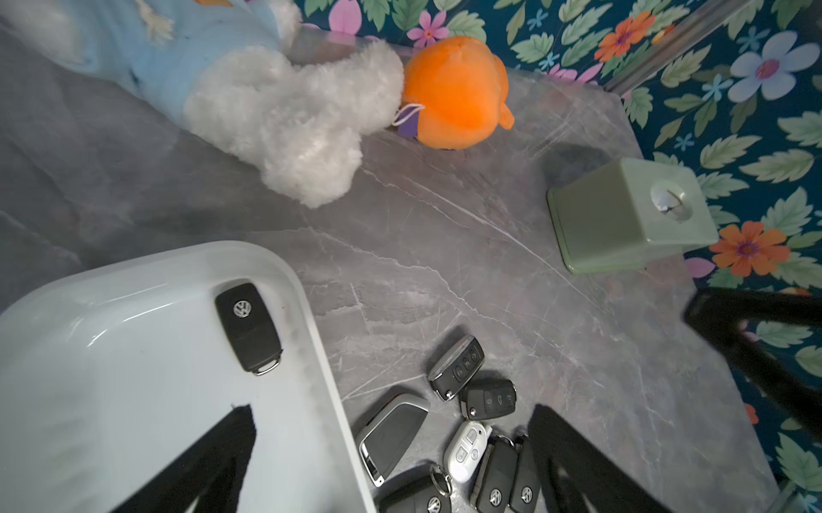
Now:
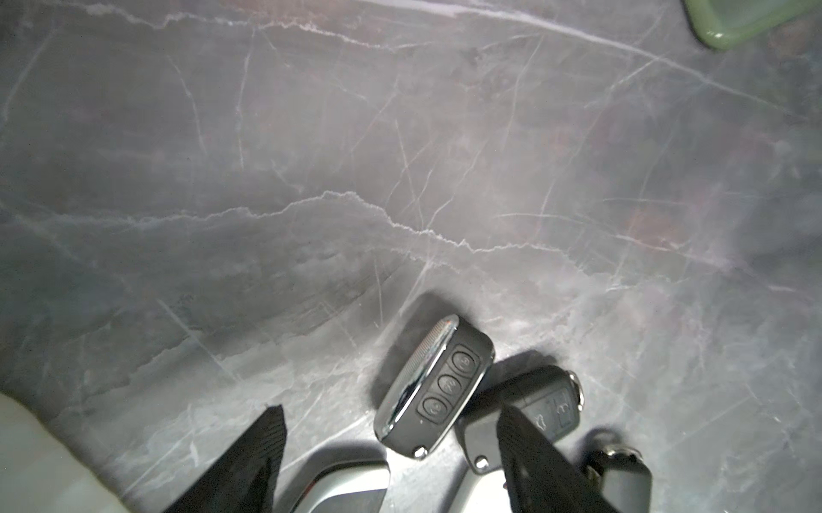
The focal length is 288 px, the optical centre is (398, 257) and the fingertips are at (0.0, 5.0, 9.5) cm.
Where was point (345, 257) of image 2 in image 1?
[428, 296]
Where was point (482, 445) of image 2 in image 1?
[474, 403]
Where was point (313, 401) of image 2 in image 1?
[400, 358]
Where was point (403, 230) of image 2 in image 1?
[453, 294]
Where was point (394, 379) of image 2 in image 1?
[438, 360]
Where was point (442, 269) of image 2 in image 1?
[465, 317]
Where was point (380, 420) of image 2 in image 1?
[432, 374]
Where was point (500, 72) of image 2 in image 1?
[497, 249]
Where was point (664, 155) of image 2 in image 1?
[553, 305]
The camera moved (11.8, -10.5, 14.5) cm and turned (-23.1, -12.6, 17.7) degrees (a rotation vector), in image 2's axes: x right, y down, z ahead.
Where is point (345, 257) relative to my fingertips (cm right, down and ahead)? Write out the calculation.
Same point in image 1: (428, 296)
Lens distortion: small
With the camera's turn undone = (428, 296) rotated by (23.1, 12.6, -17.7) degrees = (489, 155)
Shift in x = 489 - 345 = 144 px
Pixels from centre = 489 - 398 = 91 px
Depth = (focal length * move right - pixels from centre * move ahead) / shift = (288 * 11.8 - 91 * 14.5) / 144 = (3398.4 - 1319.5) / 144 = 2078.9 / 144 = 14.4 cm
Right of the camera = (x - centre x) * depth / focal length = (345 - 398) * 14.4 / 288 = -2.7 cm
Down from the camera = (y - centre y) * depth / focal length = (257 - 257) * 14.4 / 288 = 0.0 cm
Offset = (right, down, depth) - fingertips = (-2.7, 0.0, 14.4) - (0.0, 5.0, 9.5) = (-2.7, -5.0, 4.9) cm
Would the fingertips close on that exact spot? no
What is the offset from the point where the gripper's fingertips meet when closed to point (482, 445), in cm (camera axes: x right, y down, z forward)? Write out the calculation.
Same point in image 1: (474, 403)
Lens distortion: small
With the camera's turn undone = (474, 403) rotated by (23.1, 12.6, -17.7) degrees = (560, 246)
Shift in y = 246 - 445 = -199 px
Pixels from centre = 246 - 257 = -11 px
Depth = (focal length * move down - pixels from centre * move ahead) / shift = (288 * (-10.5) - (-11) * 14.5) / (-199) = (-3024 - (-159.5)) / (-199) = -2864.5 / (-199) = 14.4 cm
Right of the camera ≈ 4.3 cm
Down from the camera ≈ 8.8 cm
Offset = (right, down, depth) - fingertips = (4.3, 8.8, 14.4) - (0.0, 5.0, 9.5) = (4.3, 3.8, 4.9) cm
Would the fingertips close on that exact spot? no
